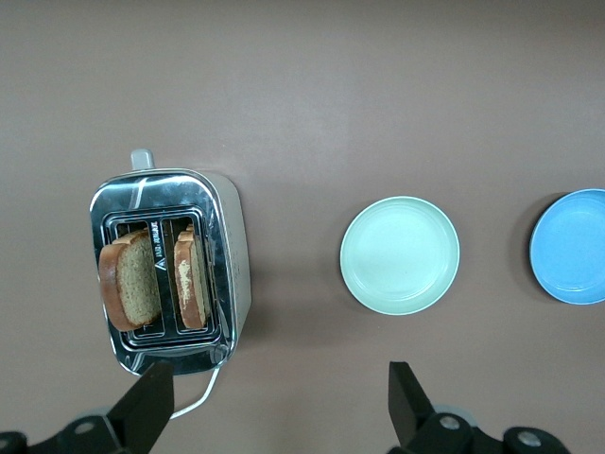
Check if pixel 207,133 is closer to camera than pixel 166,410. (yes/no)

No.

From the camera, how far is pixel 243,373, in cm? Leave out the unit.

63.7

Depth estimate for pixel 101,352, please. Answer in cm. Leave out the unit.

62.1

Depth reading at pixel 442,371, in cm? Leave out the unit.

65.1

